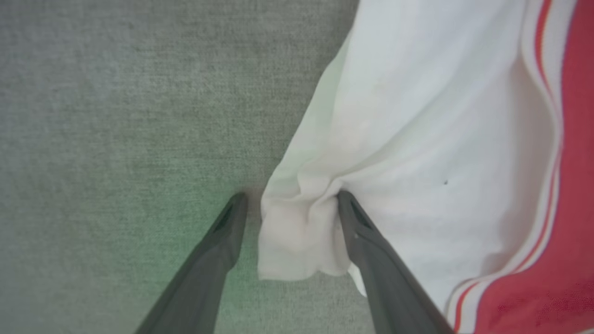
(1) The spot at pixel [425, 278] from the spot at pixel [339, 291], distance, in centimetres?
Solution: Approximately 4.4 cm
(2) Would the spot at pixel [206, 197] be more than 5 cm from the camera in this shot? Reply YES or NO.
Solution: YES
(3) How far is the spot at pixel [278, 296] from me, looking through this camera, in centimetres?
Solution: Approximately 12.2 cm
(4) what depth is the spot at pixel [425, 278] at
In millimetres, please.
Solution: Approximately 108 mm
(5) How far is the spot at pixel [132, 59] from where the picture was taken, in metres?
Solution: Approximately 0.093 m
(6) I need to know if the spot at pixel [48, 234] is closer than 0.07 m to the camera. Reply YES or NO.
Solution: NO
